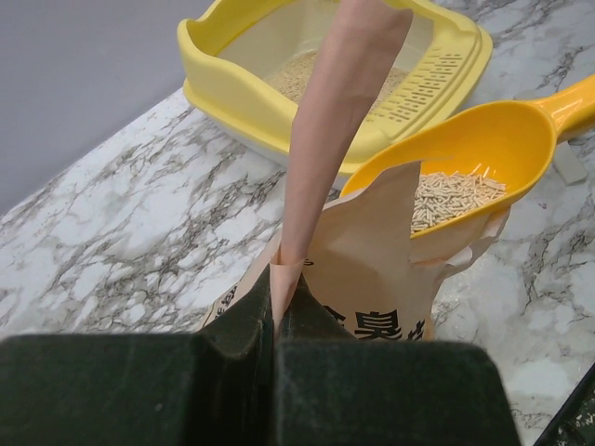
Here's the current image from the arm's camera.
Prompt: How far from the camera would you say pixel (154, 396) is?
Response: Approximately 3.1cm.

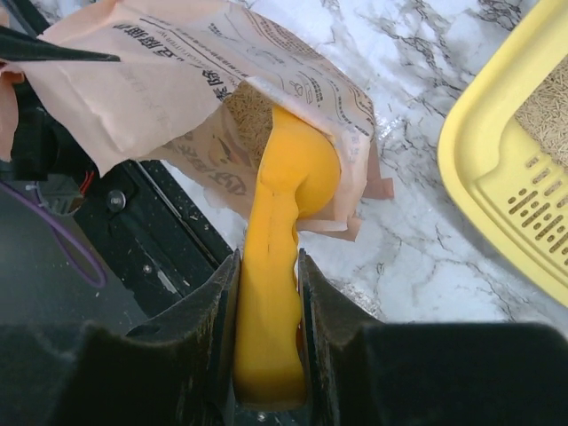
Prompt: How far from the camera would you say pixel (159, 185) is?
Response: Approximately 45.8cm.

